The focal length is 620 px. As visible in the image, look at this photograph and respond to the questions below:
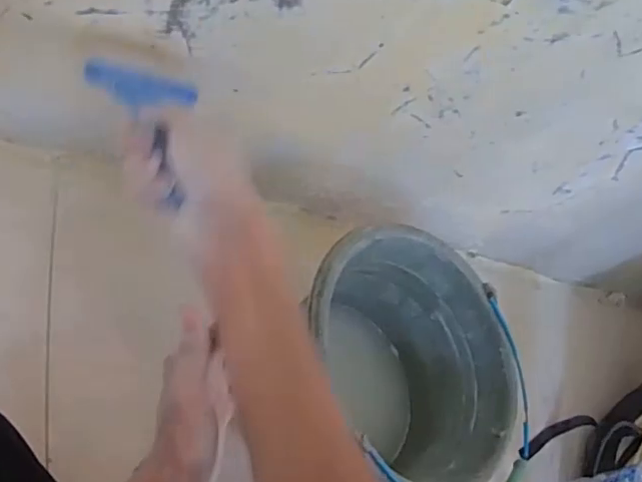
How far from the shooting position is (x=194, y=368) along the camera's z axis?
0.35m

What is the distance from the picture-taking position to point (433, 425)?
2.224 feet

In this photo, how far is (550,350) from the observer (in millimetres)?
1081

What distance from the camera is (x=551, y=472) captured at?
89.2 cm

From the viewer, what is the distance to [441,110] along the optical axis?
0.65 m

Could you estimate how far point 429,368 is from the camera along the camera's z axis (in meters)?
0.70

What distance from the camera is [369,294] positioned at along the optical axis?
695mm
